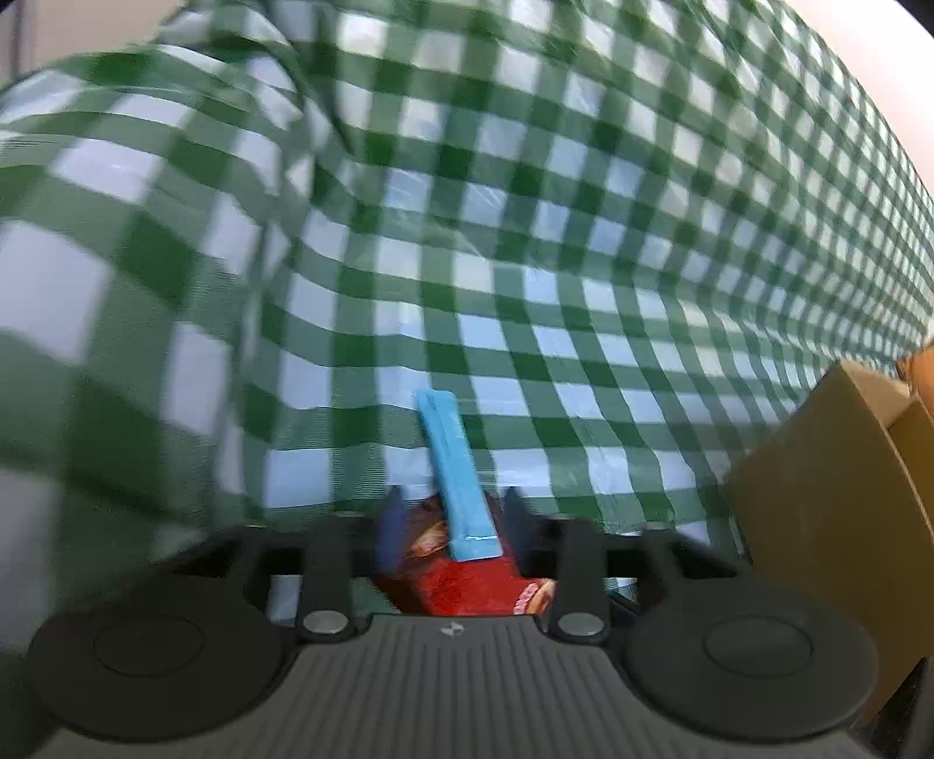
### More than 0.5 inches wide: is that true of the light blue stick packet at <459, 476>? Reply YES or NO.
YES

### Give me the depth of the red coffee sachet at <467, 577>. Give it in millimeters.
Close to 183 millimeters.

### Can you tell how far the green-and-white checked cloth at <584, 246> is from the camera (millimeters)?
About 359 millimeters from the camera.

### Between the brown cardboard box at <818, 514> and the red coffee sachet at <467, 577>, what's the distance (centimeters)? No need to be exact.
23 centimeters

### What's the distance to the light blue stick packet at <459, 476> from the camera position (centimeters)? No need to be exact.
Maybe 22 centimeters.

